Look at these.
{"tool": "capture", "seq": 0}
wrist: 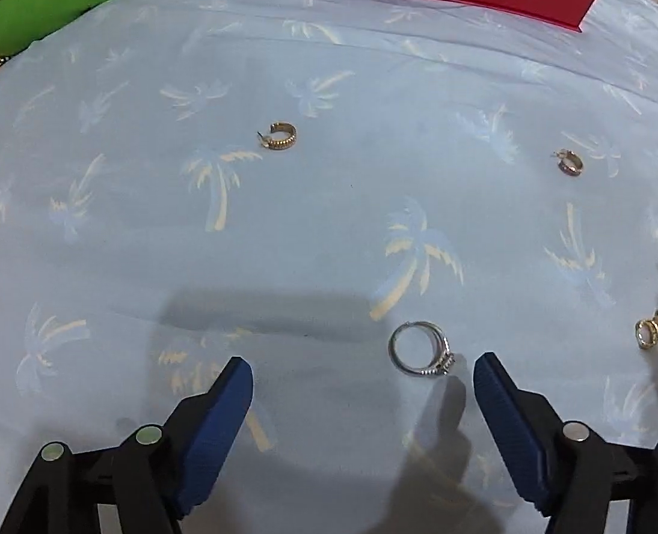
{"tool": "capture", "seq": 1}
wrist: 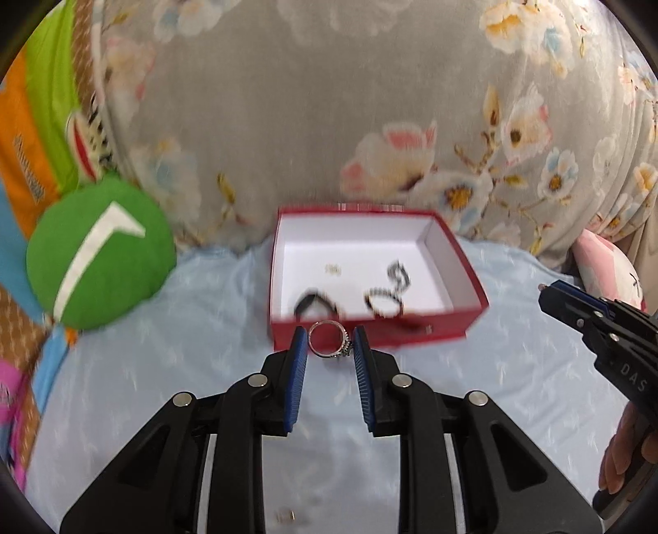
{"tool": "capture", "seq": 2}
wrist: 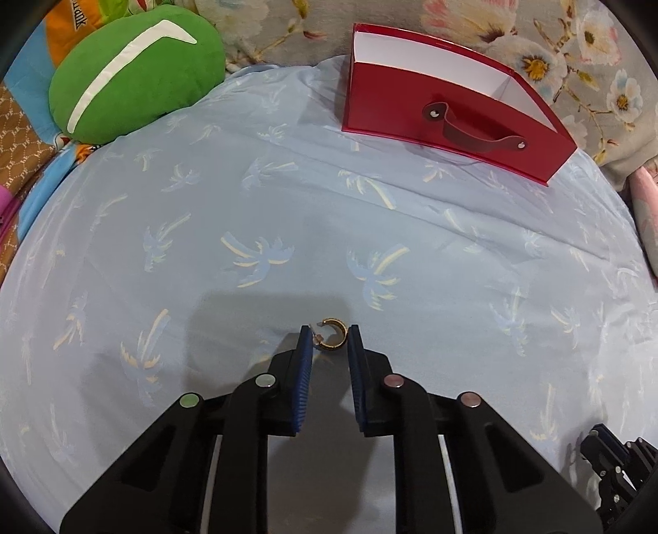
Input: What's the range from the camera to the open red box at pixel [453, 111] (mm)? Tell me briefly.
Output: Its depth is about 217 mm.
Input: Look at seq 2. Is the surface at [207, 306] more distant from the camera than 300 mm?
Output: Nope.
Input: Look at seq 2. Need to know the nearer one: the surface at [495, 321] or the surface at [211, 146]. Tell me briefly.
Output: That would be the surface at [495, 321].
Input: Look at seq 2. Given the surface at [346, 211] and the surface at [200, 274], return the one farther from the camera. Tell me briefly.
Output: The surface at [346, 211] sits farther back.
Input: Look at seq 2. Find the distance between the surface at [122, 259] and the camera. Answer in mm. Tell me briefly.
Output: Approximately 147 mm.
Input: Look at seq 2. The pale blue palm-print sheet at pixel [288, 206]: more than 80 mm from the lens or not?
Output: Yep.
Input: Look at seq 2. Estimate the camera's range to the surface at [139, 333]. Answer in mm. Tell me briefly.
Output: 119 mm or so.
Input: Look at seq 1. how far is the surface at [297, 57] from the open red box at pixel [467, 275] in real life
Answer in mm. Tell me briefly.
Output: Looks like 448 mm.
